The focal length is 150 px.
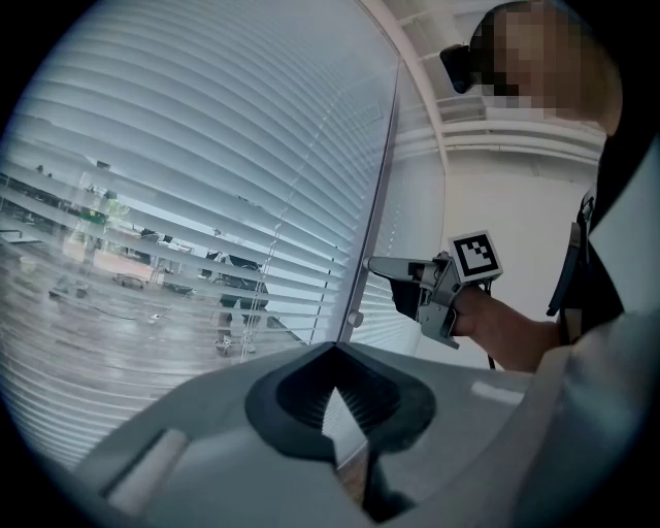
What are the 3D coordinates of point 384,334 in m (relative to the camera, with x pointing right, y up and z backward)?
(0.191, -0.258, -0.526)

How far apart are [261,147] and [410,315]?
0.340 meters

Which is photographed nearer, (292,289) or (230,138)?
(230,138)

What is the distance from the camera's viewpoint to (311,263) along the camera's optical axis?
0.245 meters

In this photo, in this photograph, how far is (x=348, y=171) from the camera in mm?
271

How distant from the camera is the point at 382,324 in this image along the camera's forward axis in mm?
494

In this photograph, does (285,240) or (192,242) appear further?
(285,240)

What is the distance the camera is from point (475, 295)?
15.7 cm

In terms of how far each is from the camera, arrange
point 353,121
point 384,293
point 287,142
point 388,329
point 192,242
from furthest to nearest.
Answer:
point 388,329, point 384,293, point 353,121, point 287,142, point 192,242

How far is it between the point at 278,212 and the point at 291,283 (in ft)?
0.329

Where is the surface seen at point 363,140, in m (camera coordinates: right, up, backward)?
(0.070, 0.274, -0.288)

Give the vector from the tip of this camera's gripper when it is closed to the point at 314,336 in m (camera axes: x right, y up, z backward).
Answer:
(-0.041, -0.078, -0.156)

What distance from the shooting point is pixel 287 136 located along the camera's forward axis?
17.9 centimetres

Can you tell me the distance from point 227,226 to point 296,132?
0.169 meters

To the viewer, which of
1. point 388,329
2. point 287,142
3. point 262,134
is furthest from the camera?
point 388,329

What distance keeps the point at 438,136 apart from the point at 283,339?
6.054 ft

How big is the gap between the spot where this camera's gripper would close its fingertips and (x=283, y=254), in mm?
141

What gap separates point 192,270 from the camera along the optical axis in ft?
0.429

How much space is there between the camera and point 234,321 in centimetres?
16.8

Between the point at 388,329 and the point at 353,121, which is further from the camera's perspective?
the point at 388,329

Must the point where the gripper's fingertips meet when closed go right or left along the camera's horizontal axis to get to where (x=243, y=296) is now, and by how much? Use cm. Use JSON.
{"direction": "left", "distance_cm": 11.6}

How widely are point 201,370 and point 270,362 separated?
16.7cm

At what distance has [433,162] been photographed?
850 millimetres

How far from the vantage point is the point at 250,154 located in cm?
15.2

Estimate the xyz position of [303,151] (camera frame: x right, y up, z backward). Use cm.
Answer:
(-4.2, 17.0, -20.2)

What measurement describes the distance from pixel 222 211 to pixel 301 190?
11.3 cm

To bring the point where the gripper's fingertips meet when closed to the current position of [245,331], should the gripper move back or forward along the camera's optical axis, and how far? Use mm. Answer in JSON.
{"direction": "forward", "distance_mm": 69}
